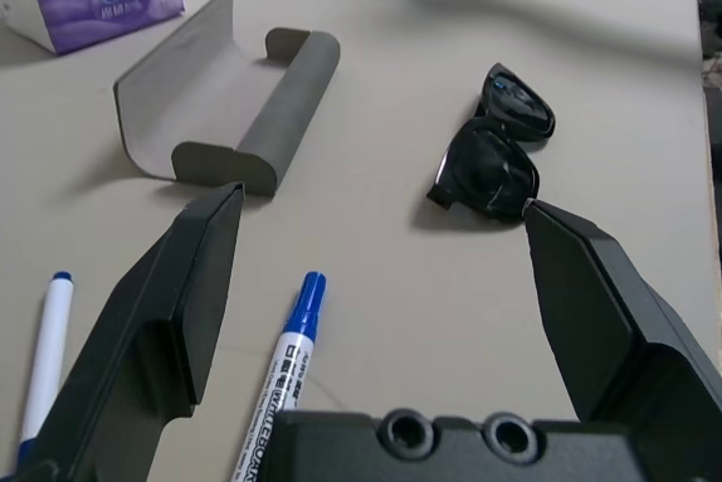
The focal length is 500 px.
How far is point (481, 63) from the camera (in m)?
0.396
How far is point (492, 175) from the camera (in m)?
0.268
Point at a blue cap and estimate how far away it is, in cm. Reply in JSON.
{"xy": [303, 320], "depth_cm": 20.1}
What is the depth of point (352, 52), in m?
0.404
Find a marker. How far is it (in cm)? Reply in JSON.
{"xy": [286, 375], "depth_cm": 18.1}
